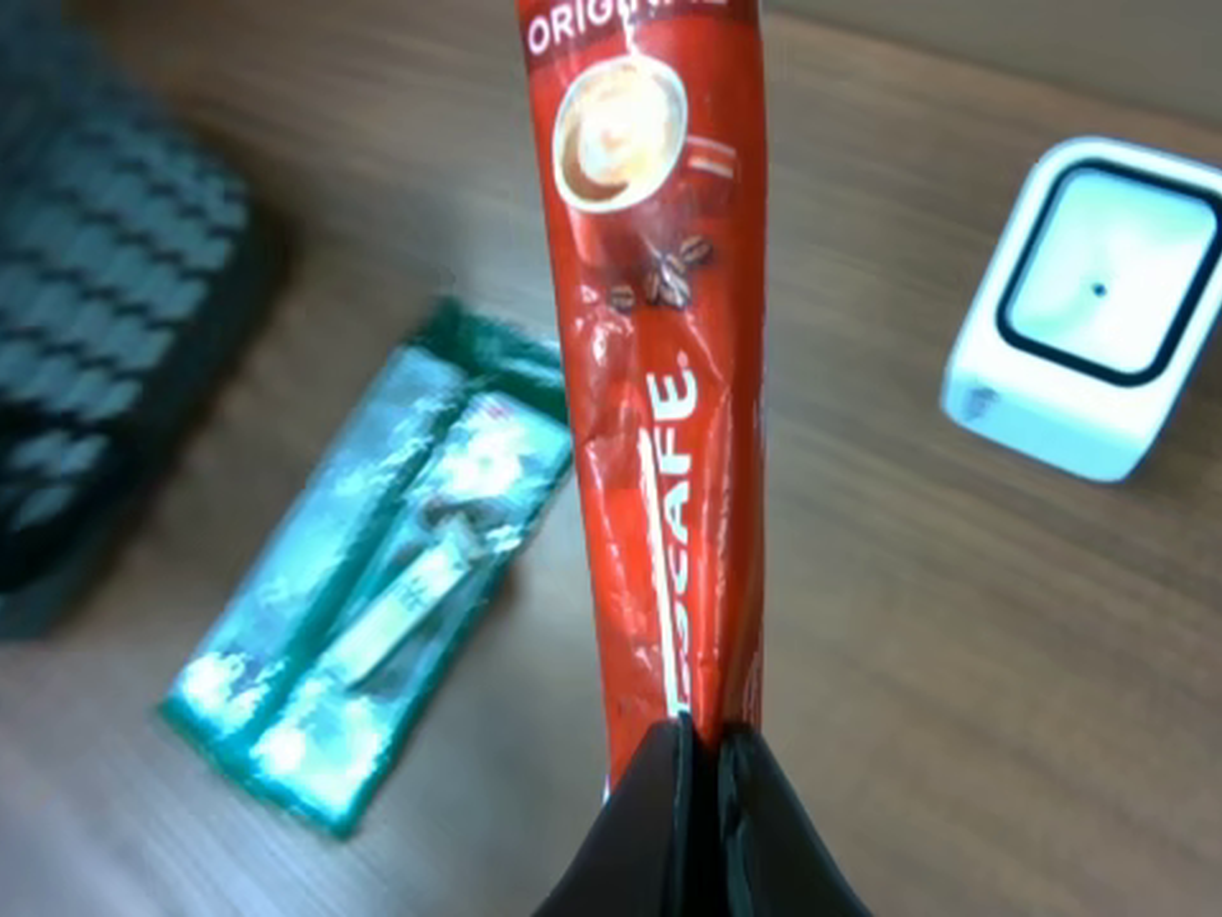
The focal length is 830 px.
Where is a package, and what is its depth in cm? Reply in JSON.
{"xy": [309, 678], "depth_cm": 44.6}
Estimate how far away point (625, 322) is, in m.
0.09
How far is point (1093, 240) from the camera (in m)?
0.34
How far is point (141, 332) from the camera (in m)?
0.48
